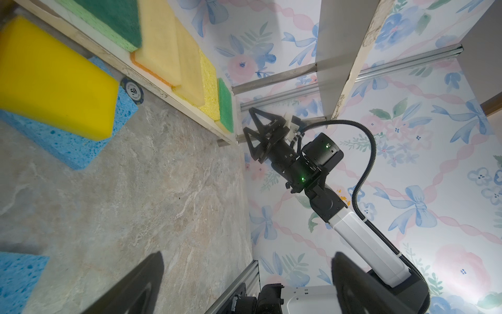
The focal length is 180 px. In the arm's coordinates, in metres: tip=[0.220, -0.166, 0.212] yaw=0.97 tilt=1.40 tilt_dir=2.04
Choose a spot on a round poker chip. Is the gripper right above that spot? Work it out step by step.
Round poker chip: pixel (132, 92)
Spot straight below the gripper: (15, 273)
Error right in the image ≈ 0.013 m
Error up in the image ≈ 0.236 m
Image right, in the arm's axes = (cos(yaw), sin(yaw)) = (cos(0.97), sin(0.97)) = (0.565, 0.825)
Image up, in the arm's axes = (-sin(yaw), cos(yaw)) = (-0.825, 0.565)
Move = error right × image right + error up × image up = 0.013 × (0.565, 0.825) + 0.236 × (-0.825, 0.565) = (-0.187, 0.144) m
Goal = tip + move = (0.220, -0.166) + (-0.187, 0.144) = (0.033, -0.022) m
Length of the move = √((-0.187)² + 0.144²) = 0.236 m
Lined up (within 0.02 m)? 0.236 ≥ 0.02, so no
